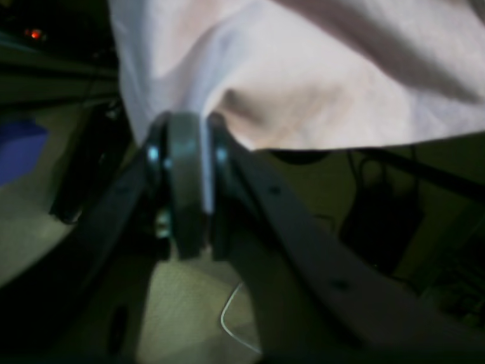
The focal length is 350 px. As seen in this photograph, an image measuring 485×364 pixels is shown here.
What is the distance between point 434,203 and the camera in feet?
3.529

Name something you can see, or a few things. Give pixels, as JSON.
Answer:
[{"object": "shirt", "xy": [332, 31]}]

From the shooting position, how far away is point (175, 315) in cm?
106.2

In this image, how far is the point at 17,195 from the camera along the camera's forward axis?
0.864 m

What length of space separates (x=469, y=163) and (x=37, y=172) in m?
1.198

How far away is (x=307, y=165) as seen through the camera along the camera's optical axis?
992 mm

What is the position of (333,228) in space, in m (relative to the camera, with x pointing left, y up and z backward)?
(-0.257, -0.130, -1.053)

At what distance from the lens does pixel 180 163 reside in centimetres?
8.9

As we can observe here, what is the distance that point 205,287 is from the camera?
41.37 inches

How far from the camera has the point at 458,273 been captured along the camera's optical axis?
1.039 m

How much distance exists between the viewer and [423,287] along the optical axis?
110.7cm

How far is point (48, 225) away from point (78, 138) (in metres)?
0.263

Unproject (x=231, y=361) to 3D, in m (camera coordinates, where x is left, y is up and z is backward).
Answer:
(0.040, -0.572, -1.142)

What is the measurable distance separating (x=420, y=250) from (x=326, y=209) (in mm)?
323
